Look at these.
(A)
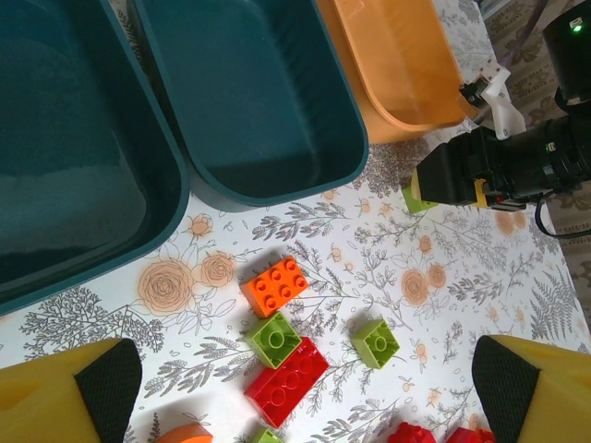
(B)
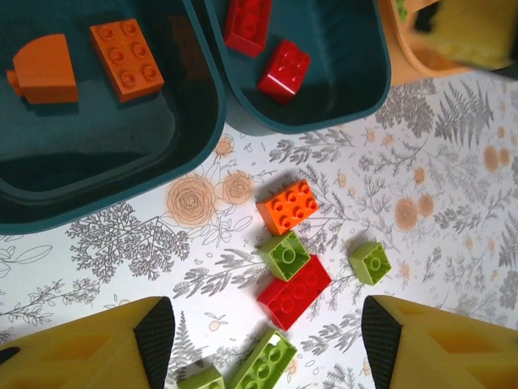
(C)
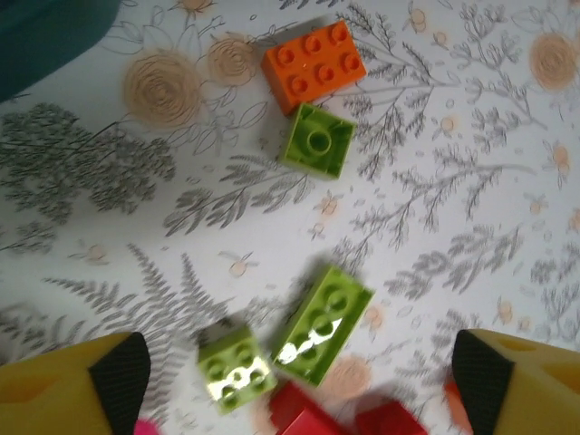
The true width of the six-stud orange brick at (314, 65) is 3.3 cm.
